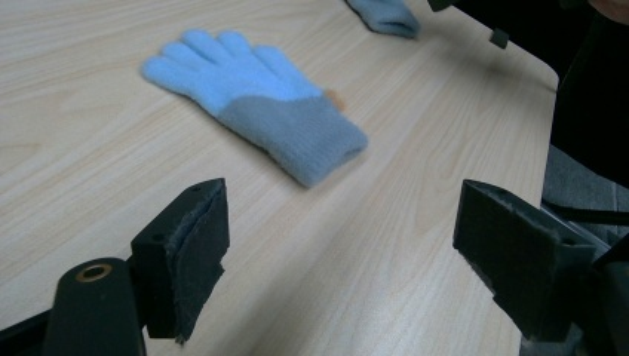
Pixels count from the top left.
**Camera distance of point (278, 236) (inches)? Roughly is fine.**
Point (278, 236) sits about 6 inches away.

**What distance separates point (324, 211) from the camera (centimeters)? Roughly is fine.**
Maybe 17 centimeters.

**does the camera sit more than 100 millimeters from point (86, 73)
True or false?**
true

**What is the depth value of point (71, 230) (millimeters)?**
126 millimeters from the camera.

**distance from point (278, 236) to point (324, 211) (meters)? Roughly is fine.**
My estimate is 0.03 meters.

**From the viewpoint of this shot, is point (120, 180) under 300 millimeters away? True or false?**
true

